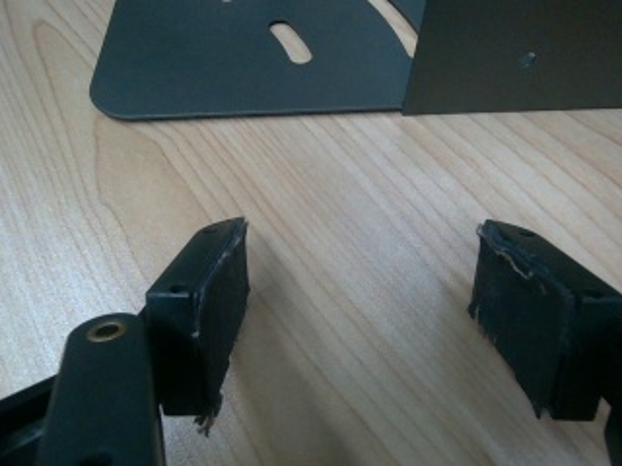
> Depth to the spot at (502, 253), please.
Approx. 8cm.
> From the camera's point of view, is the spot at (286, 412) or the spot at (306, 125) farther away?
The spot at (306, 125).
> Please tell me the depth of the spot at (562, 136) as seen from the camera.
Approx. 13cm.
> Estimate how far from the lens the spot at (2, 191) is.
Approx. 12cm.
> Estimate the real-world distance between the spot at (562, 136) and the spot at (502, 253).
Approx. 7cm.
